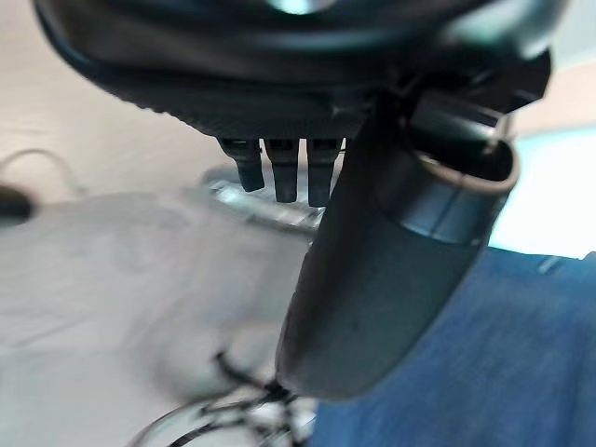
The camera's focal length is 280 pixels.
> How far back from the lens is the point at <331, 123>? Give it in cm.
I'd estimate 7.0 centimeters.
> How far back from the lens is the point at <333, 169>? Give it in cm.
I'd estimate 13.1 centimeters.
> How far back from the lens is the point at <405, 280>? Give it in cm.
I'd estimate 6.5 centimeters.
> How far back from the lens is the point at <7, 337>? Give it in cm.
I'd estimate 39.8 centimeters.
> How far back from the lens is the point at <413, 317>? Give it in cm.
I'd estimate 7.0 centimeters.
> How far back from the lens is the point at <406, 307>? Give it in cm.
I'd estimate 6.9 centimeters.
